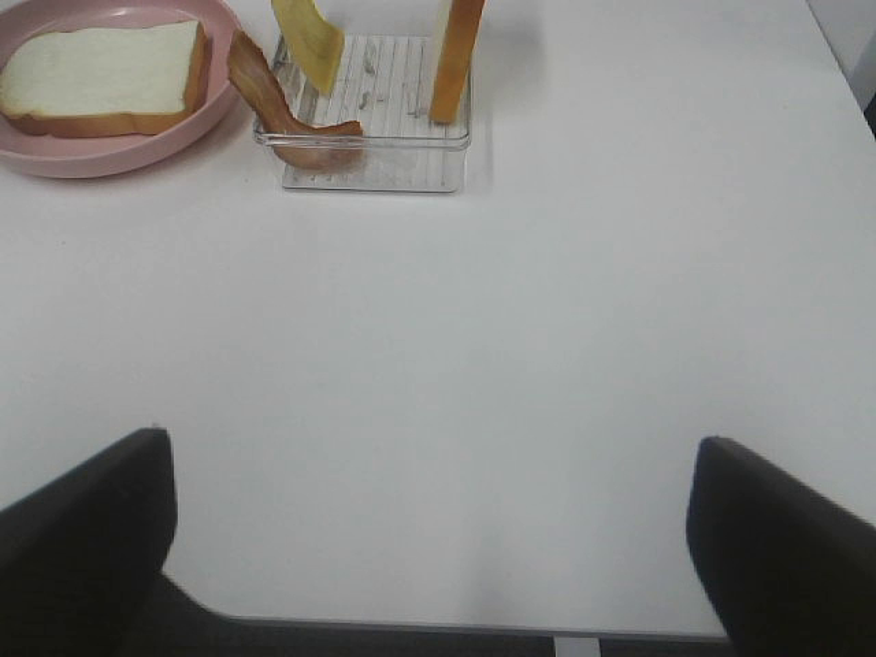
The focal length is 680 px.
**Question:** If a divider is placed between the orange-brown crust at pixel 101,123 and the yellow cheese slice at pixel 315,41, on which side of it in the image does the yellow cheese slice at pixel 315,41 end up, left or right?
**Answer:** right

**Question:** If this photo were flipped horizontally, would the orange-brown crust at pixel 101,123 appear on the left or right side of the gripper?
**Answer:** right

